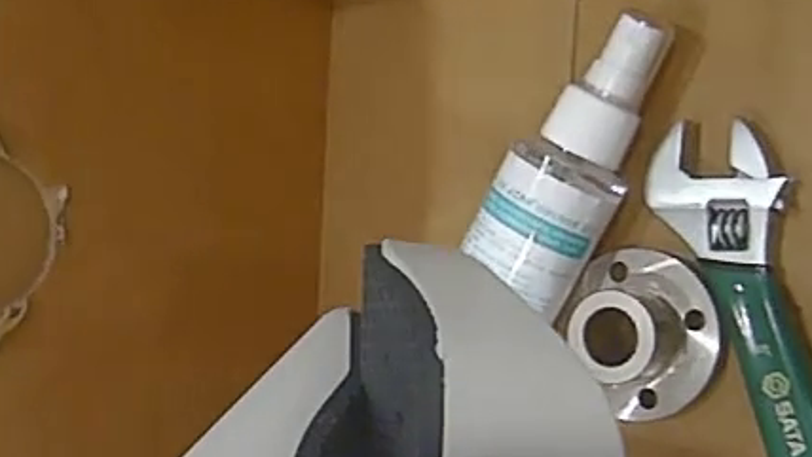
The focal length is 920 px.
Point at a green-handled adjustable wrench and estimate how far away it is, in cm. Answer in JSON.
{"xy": [721, 215], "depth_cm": 26.5}
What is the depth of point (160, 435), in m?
0.339
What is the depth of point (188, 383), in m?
0.344
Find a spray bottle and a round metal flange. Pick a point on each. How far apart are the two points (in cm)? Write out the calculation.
Spray bottle: at (553, 201), depth ≈ 27.7 cm
Round metal flange: at (645, 332), depth ≈ 27.3 cm
Offset across the image ≈ 4.8 cm
Depth offset = 27.7 − 27.3 = 0.4 cm
Total distance = √(offset across the image² + depth offset²) = √(4.8² + 0.4²) = 4.8 cm
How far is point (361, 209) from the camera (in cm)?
37.1
